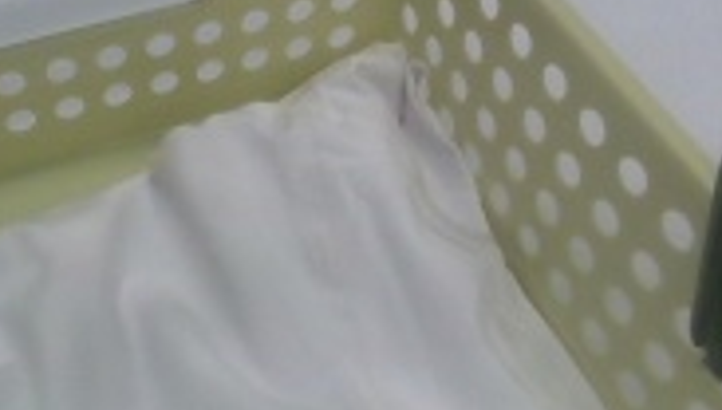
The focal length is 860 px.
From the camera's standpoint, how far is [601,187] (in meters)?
0.208

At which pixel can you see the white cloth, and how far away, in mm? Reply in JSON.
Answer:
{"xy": [266, 360], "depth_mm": 220}

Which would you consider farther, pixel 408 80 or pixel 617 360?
pixel 408 80

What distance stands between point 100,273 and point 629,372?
13.5 cm

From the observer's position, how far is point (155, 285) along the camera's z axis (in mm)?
228

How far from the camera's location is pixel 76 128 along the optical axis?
9.95 inches

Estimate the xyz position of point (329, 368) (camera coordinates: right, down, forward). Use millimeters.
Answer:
(-9, 41, 220)

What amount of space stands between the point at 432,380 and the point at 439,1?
0.105 m

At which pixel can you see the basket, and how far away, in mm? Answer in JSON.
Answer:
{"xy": [581, 159], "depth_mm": 211}

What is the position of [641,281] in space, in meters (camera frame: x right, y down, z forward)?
(0.061, 0.017, 0.204)

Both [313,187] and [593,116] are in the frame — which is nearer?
[593,116]

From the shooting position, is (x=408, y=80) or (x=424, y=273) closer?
(x=424, y=273)

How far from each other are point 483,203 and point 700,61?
123 millimetres

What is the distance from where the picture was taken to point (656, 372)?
20.9 centimetres

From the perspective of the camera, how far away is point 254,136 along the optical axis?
24.8 cm

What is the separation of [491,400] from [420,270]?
0.037 meters

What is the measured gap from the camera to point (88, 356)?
0.216m

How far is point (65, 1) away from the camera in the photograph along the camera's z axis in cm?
21.9

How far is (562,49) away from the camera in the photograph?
0.206 metres
